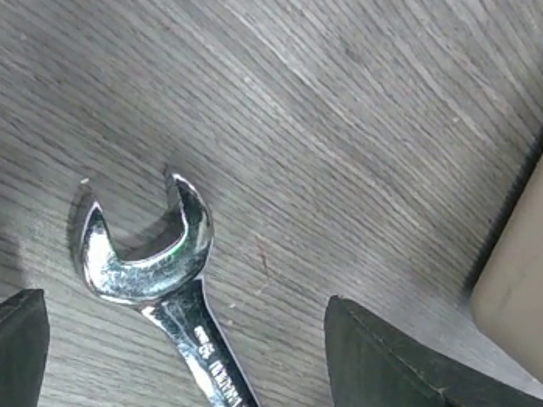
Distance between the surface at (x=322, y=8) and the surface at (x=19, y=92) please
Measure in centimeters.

About 8.1 centimeters.

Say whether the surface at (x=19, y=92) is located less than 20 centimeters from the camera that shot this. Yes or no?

Yes.

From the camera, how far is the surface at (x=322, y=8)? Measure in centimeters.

About 16.4 centimeters.

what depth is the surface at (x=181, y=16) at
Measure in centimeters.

About 14.2 centimeters.

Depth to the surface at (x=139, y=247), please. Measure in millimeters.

About 161 millimeters.

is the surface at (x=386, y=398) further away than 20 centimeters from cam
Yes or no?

No.

